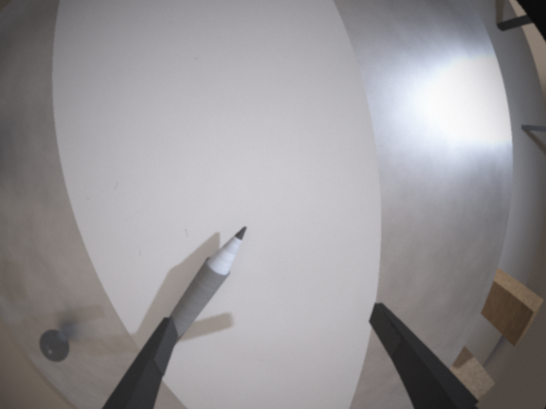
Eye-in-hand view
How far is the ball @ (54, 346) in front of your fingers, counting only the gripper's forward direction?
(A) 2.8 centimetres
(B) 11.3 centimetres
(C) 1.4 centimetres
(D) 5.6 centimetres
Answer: C
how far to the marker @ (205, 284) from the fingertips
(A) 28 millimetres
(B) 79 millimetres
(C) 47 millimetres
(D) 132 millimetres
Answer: C
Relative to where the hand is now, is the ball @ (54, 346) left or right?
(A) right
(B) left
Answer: B
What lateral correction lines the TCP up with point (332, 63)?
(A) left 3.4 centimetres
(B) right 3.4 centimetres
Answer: B
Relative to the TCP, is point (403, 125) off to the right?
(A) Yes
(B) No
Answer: A
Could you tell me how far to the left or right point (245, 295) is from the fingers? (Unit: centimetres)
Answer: Left 1.7 centimetres
